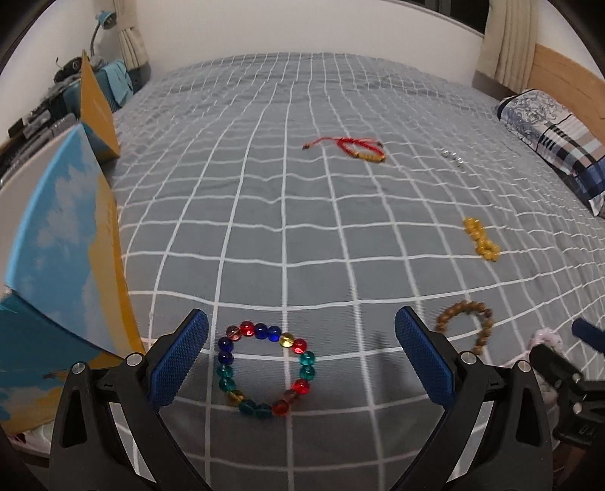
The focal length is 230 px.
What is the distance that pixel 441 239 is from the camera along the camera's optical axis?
0.192 meters

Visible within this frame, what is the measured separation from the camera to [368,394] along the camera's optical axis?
116 mm

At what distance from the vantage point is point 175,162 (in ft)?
0.893

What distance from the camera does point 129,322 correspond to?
0.128 metres

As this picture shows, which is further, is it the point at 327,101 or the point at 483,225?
the point at 327,101

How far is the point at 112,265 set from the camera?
0.146 m

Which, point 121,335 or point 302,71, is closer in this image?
point 121,335

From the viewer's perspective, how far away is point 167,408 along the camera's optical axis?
100mm

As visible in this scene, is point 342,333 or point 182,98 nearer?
point 342,333

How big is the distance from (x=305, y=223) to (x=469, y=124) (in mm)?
695

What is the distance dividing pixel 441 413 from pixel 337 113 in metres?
0.503

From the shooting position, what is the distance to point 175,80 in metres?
0.688

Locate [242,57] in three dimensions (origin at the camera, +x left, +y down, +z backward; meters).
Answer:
(0.267, -0.864, -0.764)

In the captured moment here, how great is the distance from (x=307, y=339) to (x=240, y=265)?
0.247ft

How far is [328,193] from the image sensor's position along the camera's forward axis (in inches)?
8.94

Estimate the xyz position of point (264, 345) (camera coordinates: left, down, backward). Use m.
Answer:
(0.024, 0.064, -0.141)

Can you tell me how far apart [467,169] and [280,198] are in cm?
30.2
